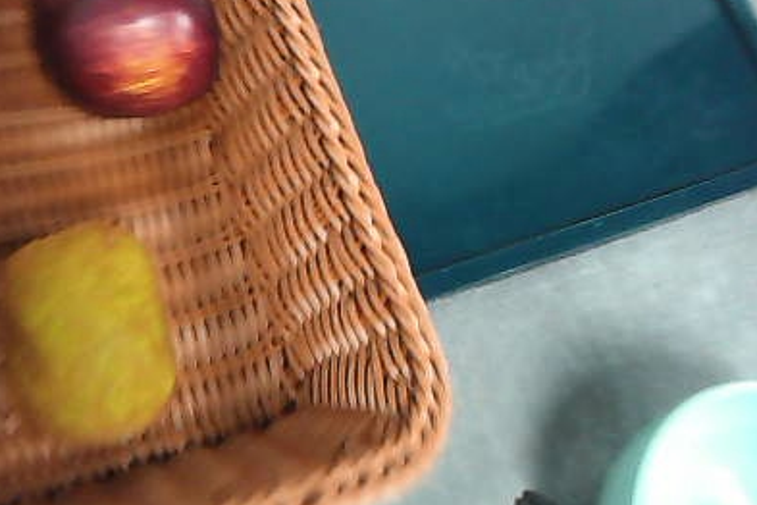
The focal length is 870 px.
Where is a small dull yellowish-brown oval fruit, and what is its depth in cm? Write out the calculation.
Location: (93, 363)
Opposite edges: (69, 227), (104, 442)
Size in the image = sqrt((104 - 69)^2 + (442 - 227)^2) = 218 px
Physical size: about 6.8 cm
Distance = focal length * physical size / size in the image = 870 * 6.8 / 218 = 27.1 cm
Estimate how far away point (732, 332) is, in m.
0.388
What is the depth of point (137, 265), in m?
0.274
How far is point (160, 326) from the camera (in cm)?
27.7
